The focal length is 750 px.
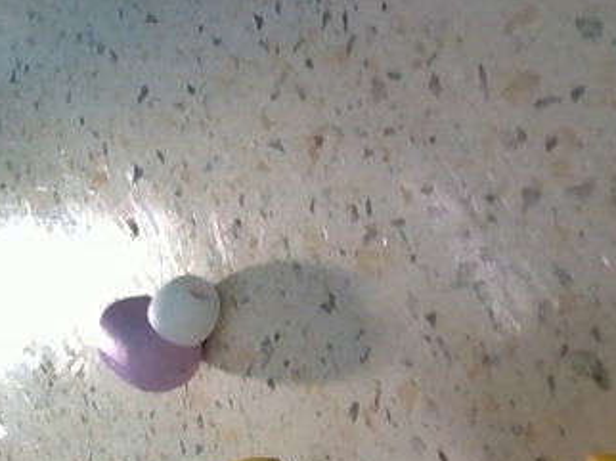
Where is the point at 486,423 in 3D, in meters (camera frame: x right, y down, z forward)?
(0.024, 0.027, 0.101)

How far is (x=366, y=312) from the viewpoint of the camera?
11.4 cm

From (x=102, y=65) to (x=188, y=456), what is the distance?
80mm

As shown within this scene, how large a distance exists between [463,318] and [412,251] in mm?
12

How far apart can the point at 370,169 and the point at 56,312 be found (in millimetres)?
104

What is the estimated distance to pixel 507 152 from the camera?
0.093 m

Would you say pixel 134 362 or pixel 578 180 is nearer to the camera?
pixel 578 180

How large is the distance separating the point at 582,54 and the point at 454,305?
38 mm

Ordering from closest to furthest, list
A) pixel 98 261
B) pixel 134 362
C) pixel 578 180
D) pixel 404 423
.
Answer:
pixel 578 180 < pixel 404 423 < pixel 134 362 < pixel 98 261

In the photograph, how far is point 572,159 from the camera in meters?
0.087

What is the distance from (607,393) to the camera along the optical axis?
0.087 meters

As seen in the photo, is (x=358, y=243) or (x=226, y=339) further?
(x=226, y=339)

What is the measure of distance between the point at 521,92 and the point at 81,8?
0.105 metres

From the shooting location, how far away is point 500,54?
0.303ft

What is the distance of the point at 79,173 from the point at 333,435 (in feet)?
0.275

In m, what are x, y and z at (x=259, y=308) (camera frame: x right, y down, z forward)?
(-0.008, 0.013, 0.132)

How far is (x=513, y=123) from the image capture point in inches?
3.63

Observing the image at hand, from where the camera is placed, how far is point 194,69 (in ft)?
0.450

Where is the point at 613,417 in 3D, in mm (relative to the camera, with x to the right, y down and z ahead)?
(37, 23, 87)

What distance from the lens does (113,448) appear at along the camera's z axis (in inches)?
6.82

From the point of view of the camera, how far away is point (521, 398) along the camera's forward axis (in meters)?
0.096

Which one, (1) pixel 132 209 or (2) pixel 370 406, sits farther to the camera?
(1) pixel 132 209

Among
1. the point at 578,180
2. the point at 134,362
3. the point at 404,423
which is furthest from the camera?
the point at 134,362
